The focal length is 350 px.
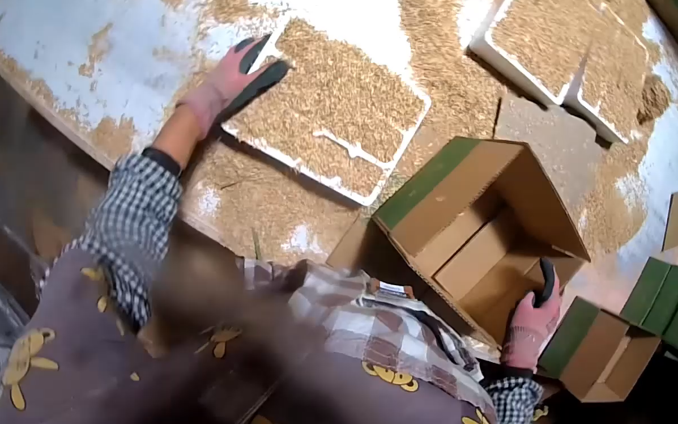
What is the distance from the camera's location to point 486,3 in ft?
1.64

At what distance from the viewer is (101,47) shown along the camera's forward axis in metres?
0.46

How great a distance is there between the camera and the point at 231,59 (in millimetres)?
413

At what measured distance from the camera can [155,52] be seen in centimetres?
47.0

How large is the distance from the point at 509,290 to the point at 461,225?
143 millimetres

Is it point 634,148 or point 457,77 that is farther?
point 634,148

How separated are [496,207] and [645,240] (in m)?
0.55

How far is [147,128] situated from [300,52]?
11.61 inches

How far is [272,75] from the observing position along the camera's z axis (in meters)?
0.40

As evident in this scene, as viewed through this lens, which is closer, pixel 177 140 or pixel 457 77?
pixel 177 140

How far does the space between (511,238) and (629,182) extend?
0.39 metres

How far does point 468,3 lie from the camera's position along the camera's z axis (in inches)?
19.46

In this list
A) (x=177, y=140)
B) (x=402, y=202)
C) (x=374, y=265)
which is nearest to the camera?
(x=177, y=140)

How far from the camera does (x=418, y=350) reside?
24.2 centimetres

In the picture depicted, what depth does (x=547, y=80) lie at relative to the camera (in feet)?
1.54

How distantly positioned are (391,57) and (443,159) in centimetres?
18.7

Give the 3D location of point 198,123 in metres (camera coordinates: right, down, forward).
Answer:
(-0.162, -0.097, 0.366)

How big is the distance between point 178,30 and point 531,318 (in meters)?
0.68

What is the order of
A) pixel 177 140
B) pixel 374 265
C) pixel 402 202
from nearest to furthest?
pixel 177 140 < pixel 402 202 < pixel 374 265

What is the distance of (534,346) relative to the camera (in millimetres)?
390

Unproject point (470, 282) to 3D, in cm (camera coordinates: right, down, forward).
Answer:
(23.0, 12.9, 57.8)

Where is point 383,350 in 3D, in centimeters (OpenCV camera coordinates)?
(2.8, 9.4, 22.0)
